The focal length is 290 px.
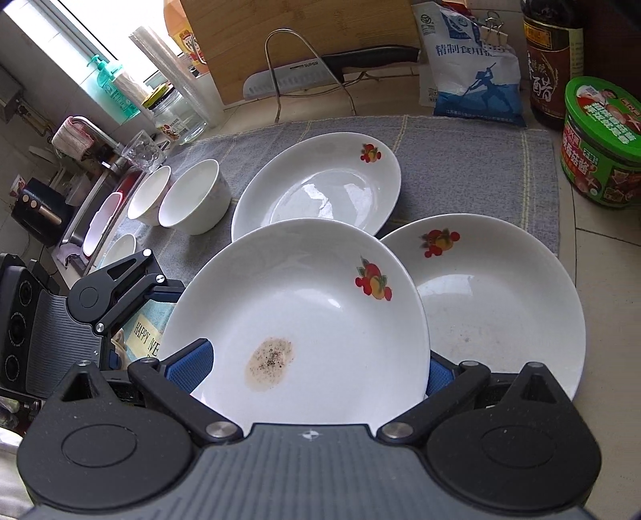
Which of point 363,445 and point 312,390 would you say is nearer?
point 363,445

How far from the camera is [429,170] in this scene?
0.271 meters

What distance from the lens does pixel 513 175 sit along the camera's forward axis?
224 mm

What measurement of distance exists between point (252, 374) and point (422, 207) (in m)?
0.202

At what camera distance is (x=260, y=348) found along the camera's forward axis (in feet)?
0.577

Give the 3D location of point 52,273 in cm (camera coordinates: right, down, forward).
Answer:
(-169.4, -0.3, 142.6)

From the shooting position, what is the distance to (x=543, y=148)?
216mm

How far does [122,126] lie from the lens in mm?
841

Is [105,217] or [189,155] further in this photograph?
[105,217]

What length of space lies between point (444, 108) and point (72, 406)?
1.283 feet

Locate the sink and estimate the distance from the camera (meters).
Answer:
[85, 222], 0.996 meters

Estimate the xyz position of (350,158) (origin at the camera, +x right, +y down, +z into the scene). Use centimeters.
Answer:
(4.4, -12.7, 30.8)

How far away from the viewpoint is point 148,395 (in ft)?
0.234

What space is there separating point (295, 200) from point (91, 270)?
580 mm

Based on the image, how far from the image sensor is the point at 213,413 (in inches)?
2.50

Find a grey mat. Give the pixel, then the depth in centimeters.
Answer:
(460,171), 25.3 centimeters

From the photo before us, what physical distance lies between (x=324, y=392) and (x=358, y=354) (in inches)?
1.05

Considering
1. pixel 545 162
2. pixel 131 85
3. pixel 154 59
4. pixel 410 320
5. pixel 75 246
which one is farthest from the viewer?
pixel 75 246

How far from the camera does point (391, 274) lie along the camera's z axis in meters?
0.137

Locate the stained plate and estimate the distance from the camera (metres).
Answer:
(320, 320), 0.167 metres
